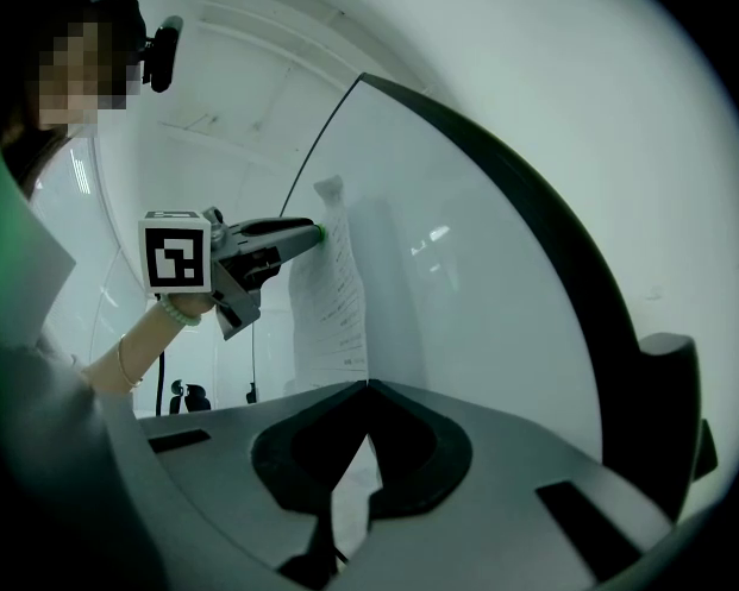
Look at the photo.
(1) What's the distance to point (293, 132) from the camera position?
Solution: Roughly 1.583 m from the viewpoint.
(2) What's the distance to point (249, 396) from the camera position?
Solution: Roughly 2.070 m from the viewpoint.
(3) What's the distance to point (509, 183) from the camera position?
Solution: Roughly 0.066 m from the viewpoint.
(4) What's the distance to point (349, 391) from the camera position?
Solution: Roughly 0.093 m from the viewpoint.
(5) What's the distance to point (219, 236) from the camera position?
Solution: Roughly 0.153 m from the viewpoint.
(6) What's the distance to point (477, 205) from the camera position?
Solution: Roughly 0.079 m from the viewpoint.
